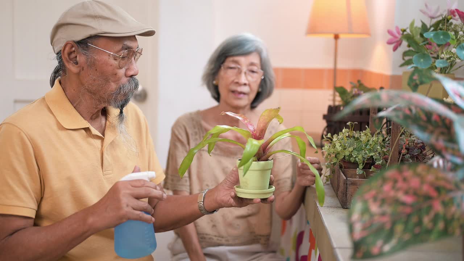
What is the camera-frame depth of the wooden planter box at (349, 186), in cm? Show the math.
Edges: (364, 173), (343, 208)
Actual span parallel to the image plane ≈ 11.1 cm
Apparent span = sqrt((364 - 343)^2 + (208 - 173)^2) = 41 px
Focal length ≈ 440 px
Depth = focal length * actual span / apparent span = 440 * 11.1 / 41 = 119.1 cm
